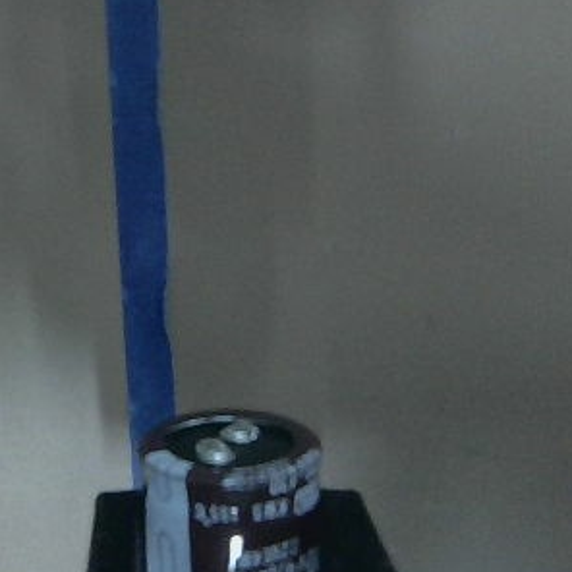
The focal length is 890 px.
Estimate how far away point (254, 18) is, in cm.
16.7
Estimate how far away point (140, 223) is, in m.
0.176
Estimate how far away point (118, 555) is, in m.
0.134
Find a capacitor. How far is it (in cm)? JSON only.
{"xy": [234, 532], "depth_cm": 13.4}
